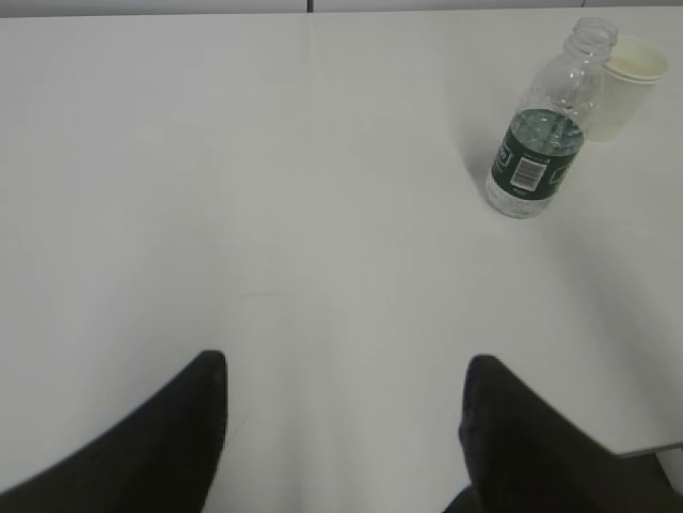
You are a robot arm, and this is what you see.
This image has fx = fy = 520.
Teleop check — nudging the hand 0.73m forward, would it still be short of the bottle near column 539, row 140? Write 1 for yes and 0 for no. 0
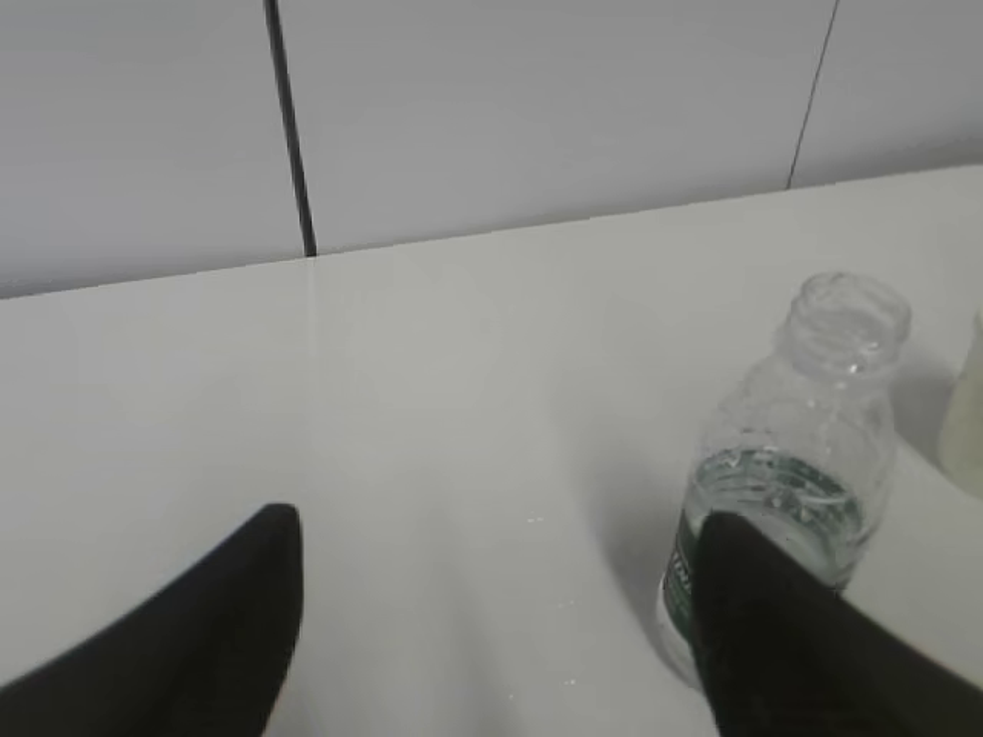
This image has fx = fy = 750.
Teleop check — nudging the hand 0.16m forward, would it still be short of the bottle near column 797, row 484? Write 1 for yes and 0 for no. 0
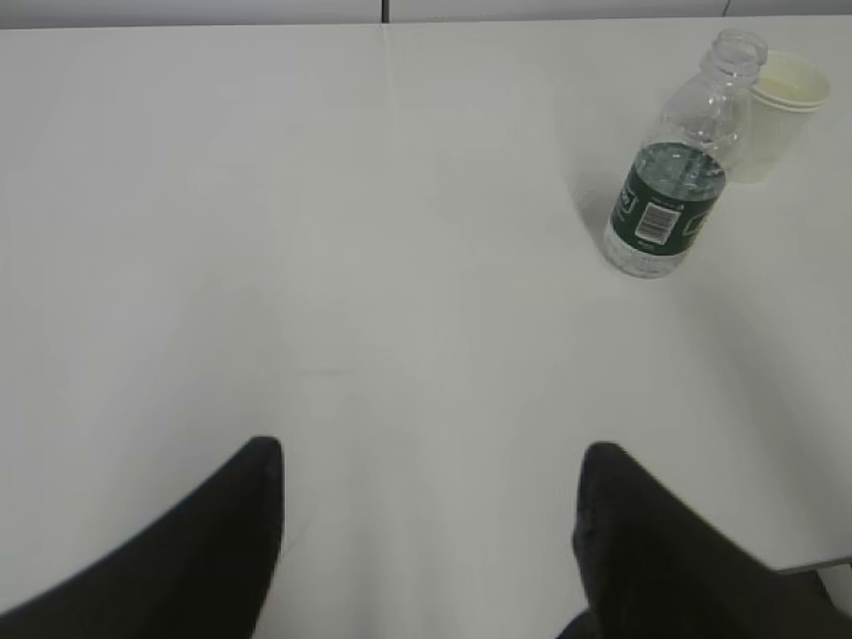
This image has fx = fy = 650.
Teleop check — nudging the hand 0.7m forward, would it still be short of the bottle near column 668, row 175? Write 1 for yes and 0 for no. 0
